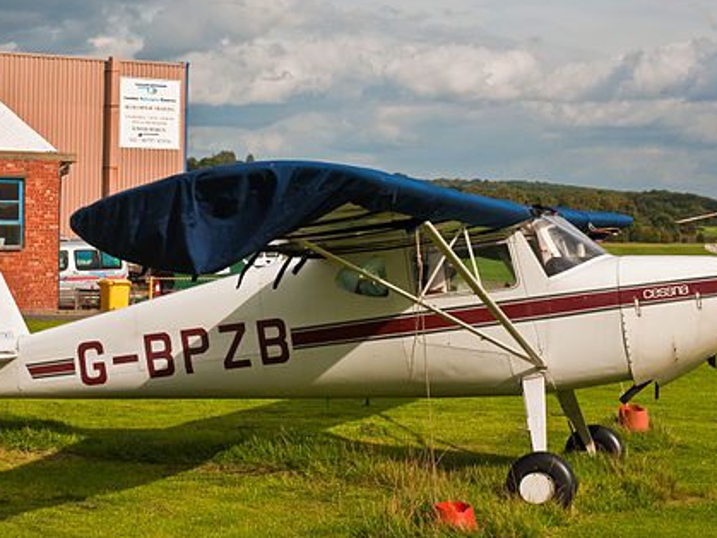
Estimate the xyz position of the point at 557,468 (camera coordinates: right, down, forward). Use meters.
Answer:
(1.56, 1.57, 9.37)

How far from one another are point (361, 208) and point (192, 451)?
484 cm

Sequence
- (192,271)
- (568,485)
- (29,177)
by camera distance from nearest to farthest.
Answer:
(192,271) < (568,485) < (29,177)

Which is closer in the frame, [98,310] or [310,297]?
[310,297]

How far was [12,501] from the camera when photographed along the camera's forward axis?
9.64 m

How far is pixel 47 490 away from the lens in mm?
10067

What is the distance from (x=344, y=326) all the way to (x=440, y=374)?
0.91 m

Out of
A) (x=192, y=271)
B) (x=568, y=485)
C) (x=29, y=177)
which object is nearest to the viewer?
(x=192, y=271)

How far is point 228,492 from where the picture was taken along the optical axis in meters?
10.2

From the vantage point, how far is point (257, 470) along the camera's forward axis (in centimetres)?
1113

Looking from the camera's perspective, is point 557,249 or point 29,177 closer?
point 557,249

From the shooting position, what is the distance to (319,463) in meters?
11.0

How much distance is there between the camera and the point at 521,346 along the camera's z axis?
986 cm

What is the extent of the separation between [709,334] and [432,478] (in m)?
2.56

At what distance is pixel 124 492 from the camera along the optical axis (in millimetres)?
10136

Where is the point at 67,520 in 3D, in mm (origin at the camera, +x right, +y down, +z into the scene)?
(-2250, 1940, 9062)

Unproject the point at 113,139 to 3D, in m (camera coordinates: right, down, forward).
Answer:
(-9.66, -5.10, 46.28)

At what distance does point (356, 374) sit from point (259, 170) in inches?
136

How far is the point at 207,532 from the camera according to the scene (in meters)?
8.80

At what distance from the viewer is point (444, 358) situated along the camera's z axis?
10.1m

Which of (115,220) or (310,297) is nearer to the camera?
(115,220)

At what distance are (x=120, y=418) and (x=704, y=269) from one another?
7.38 metres

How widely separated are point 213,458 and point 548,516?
382 centimetres
